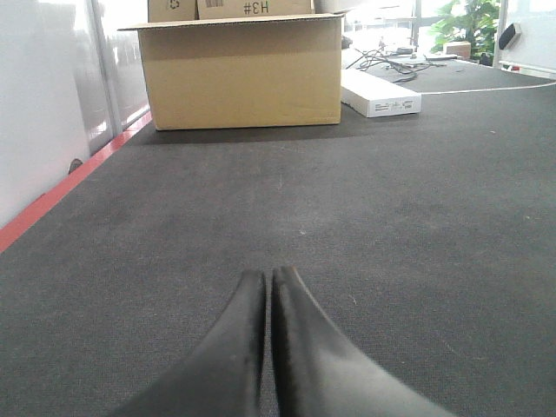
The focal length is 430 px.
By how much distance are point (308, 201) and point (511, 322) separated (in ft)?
0.99

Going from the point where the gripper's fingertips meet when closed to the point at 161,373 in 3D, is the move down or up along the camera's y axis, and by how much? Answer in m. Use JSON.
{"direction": "down", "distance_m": 0.108}

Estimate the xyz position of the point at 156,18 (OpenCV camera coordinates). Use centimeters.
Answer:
(-25.6, -40.2, 98.1)

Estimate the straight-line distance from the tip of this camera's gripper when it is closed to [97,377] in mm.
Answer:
273

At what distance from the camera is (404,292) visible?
407 millimetres

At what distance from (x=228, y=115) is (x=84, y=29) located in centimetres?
36.9

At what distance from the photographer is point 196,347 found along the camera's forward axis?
3.02 inches

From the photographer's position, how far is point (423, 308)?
1.260 ft

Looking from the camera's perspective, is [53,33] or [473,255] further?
[53,33]

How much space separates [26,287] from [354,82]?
1045mm

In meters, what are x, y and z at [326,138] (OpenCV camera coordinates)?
(0.123, -0.118, 0.910)

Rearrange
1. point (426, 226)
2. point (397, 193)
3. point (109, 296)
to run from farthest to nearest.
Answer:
point (397, 193) → point (426, 226) → point (109, 296)

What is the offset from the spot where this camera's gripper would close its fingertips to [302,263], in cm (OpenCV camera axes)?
(3.6, 4.5, 33.9)

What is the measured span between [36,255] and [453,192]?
55.5 centimetres

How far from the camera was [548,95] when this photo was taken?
118.6 centimetres

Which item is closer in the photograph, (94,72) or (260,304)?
(260,304)

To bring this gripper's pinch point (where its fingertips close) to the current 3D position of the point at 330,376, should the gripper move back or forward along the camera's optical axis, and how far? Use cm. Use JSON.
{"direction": "back", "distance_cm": 5.3}

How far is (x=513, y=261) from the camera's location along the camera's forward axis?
1.458 feet

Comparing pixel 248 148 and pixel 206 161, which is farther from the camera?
pixel 248 148

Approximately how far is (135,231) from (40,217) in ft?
0.54

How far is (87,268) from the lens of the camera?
47.6cm

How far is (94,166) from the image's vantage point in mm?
816

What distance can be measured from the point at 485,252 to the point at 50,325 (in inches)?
17.34

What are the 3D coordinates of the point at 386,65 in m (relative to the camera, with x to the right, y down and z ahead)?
(0.536, -0.585, 1.952)

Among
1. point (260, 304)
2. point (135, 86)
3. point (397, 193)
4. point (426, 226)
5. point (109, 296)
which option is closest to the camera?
point (260, 304)

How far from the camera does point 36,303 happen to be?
0.42 meters

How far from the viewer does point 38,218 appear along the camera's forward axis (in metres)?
0.61
